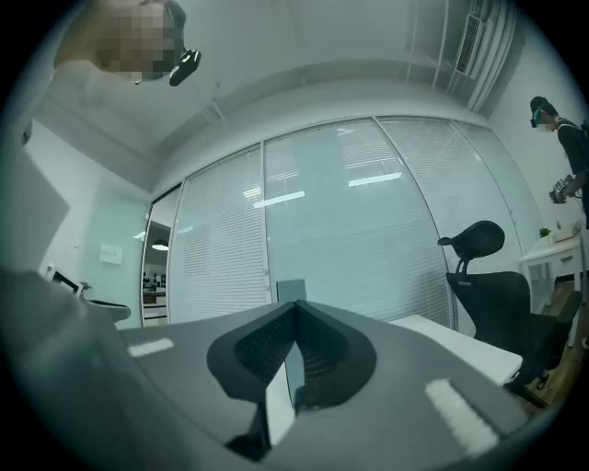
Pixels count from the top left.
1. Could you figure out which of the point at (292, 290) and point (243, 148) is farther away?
point (243, 148)
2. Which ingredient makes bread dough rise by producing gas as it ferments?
Yeast
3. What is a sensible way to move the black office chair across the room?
Push it gently by its backrest
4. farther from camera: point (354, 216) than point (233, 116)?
no
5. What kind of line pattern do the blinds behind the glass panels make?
Thin horizontal stripes
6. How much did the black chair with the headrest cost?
The photo can't tell its price
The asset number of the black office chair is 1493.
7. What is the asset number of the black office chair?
1493
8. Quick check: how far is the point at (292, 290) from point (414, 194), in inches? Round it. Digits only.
39
